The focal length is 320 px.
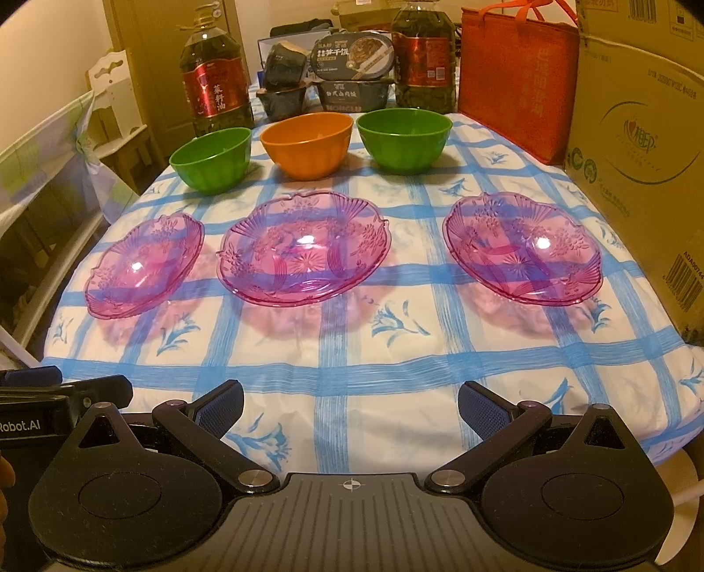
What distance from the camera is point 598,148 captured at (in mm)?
361

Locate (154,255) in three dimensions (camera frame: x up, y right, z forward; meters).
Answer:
(0.068, -0.275, 0.399)

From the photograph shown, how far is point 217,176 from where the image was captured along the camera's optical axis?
0.460 meters

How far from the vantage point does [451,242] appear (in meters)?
0.307

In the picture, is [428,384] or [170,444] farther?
[428,384]

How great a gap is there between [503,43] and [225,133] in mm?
565

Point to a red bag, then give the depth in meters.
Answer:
(517, 79), 0.460 meters

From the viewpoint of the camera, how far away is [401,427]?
0.231 metres

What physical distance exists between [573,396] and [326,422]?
19.9cm

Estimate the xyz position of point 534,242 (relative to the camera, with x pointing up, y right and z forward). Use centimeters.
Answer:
(7.5, 22.0, 34.8)

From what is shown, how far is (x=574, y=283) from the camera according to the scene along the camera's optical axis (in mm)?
287

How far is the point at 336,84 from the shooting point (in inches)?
25.88

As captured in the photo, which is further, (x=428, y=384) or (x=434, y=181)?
(x=434, y=181)

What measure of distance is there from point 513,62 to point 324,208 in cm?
48.6

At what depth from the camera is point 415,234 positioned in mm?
376

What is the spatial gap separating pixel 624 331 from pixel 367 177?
40.6cm

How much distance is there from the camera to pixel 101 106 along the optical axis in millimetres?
1083

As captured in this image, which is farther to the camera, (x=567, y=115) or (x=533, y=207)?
(x=567, y=115)
